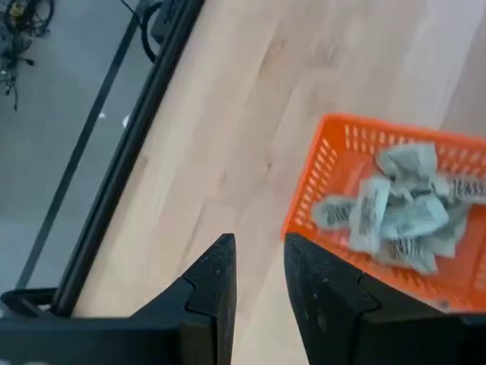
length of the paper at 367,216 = 61 millimetres
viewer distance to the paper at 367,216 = 265 millimetres
